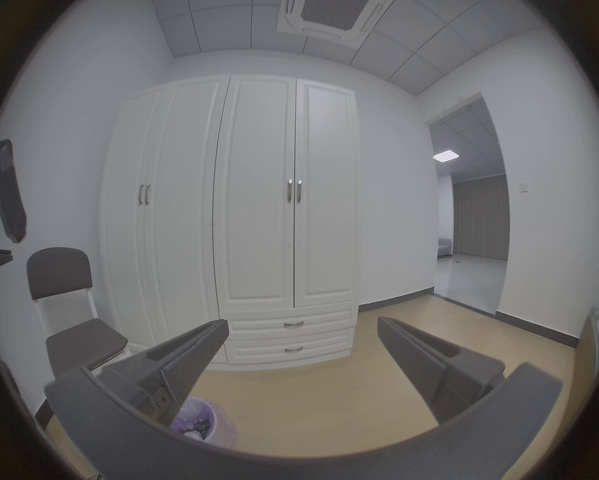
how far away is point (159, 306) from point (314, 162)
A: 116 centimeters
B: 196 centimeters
A: 116 centimeters
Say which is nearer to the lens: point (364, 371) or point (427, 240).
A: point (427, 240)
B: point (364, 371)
B: point (364, 371)
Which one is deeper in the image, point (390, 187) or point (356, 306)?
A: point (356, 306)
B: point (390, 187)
B: point (390, 187)
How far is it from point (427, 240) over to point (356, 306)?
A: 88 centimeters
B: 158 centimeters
B: 158 centimeters
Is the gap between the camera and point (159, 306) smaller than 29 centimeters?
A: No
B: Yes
A: No
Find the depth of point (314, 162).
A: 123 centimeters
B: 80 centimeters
B: 80 centimeters
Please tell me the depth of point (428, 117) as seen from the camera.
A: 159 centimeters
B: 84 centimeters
A: 159 centimeters
